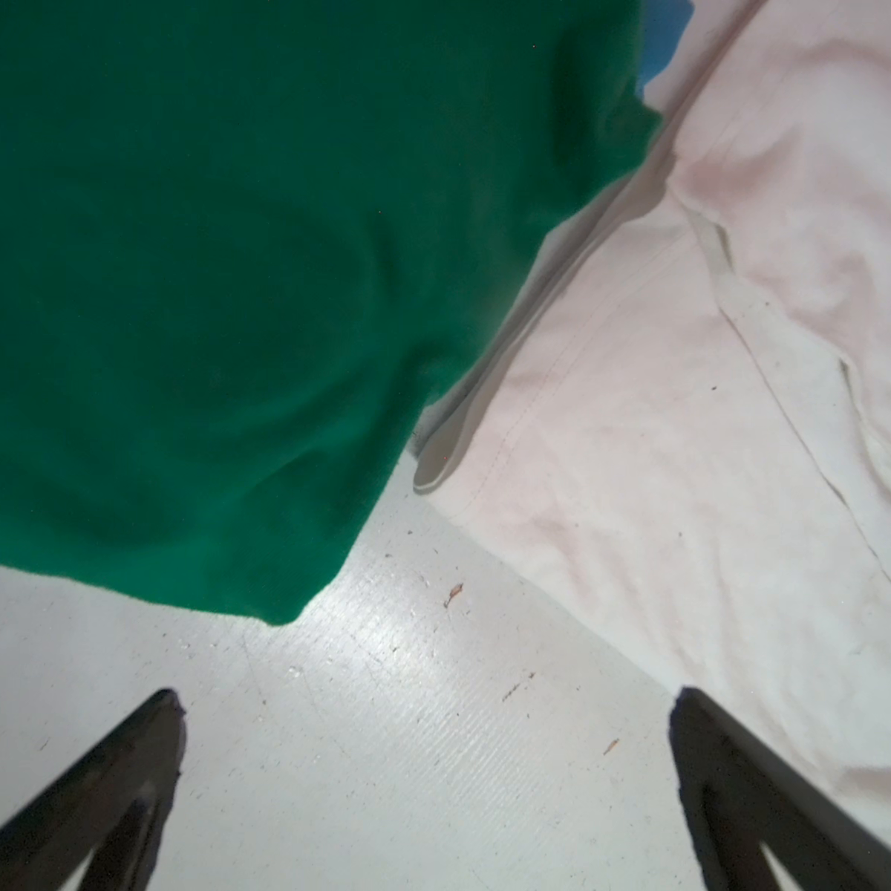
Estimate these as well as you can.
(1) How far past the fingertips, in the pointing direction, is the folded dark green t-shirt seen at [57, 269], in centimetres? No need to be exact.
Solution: approximately 4 centimetres
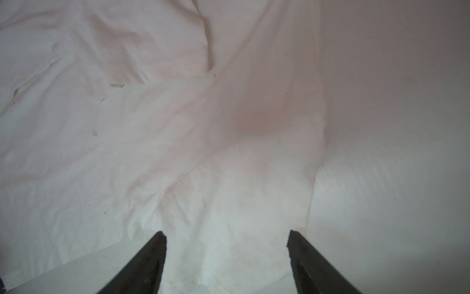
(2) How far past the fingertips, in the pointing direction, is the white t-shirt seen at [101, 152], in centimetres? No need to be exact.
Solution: approximately 13 centimetres
